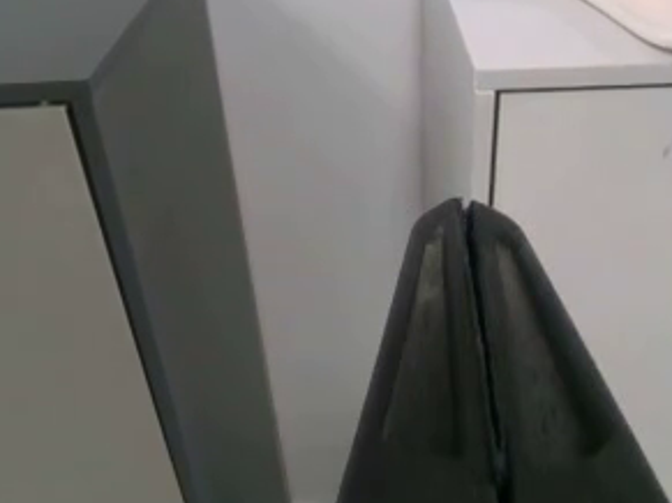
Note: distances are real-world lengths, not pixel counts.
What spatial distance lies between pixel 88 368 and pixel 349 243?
31.3 cm

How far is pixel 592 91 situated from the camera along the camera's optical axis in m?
0.351

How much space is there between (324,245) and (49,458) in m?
0.306

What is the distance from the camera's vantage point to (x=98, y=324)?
0.410 m

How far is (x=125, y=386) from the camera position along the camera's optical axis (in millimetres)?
441

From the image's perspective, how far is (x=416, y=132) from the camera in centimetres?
63.0

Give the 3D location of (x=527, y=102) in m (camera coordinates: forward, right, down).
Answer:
(0.354, 0.092, -0.071)

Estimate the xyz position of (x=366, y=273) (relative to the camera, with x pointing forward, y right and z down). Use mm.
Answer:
(717, 30, 21)

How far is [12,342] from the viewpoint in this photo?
16.48 inches

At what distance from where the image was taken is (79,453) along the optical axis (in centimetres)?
47.7

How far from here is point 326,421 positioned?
844mm

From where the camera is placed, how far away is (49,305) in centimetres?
40.3

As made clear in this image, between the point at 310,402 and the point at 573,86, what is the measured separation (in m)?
0.553

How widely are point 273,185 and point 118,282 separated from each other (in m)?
0.283

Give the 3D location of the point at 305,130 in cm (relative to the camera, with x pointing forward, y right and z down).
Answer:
(63.4, -2.3, -10.0)

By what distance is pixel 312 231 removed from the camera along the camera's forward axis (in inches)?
27.21

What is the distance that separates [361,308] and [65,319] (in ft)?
1.224
